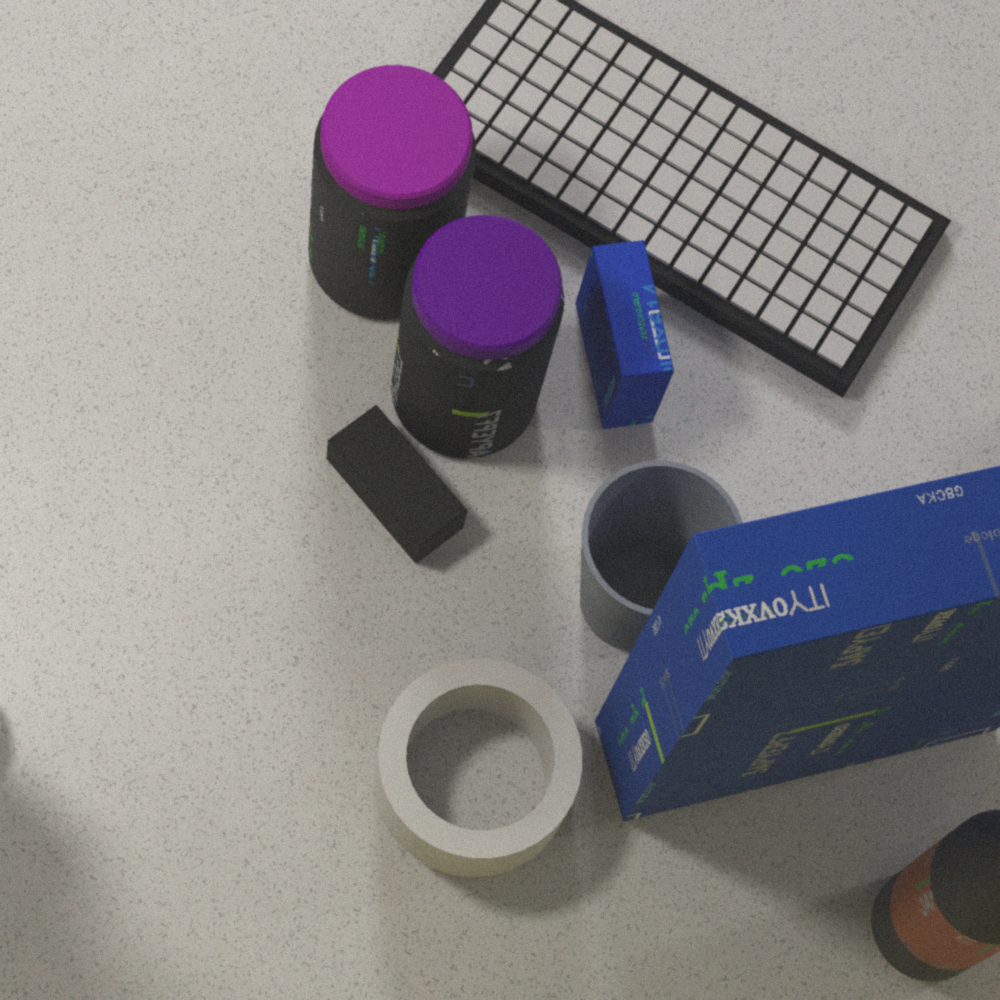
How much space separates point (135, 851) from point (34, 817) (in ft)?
0.180

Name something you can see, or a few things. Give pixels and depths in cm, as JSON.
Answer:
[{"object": "keyboard", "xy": [689, 183], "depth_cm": 136.0}]

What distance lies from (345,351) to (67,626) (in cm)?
21.9

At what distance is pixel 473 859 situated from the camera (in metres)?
1.184

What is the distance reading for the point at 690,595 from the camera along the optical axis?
1.005 meters

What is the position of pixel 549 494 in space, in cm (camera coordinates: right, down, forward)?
(2.7, -0.3, 130.3)

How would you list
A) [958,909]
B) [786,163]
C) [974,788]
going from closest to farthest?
[958,909], [974,788], [786,163]

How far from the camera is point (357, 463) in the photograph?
1.266 m

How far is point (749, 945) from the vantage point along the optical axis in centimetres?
122.7

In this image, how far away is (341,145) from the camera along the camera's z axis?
1.200 metres

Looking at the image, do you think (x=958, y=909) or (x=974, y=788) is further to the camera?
(x=974, y=788)

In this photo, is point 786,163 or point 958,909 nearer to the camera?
point 958,909

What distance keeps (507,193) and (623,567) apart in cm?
23.2

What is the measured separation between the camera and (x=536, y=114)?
136.9 centimetres

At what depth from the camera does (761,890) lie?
1.237 meters

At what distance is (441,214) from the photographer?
1.221 meters

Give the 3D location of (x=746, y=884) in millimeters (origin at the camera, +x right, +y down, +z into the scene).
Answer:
(129, 202, 1238)

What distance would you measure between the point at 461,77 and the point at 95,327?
0.258 metres
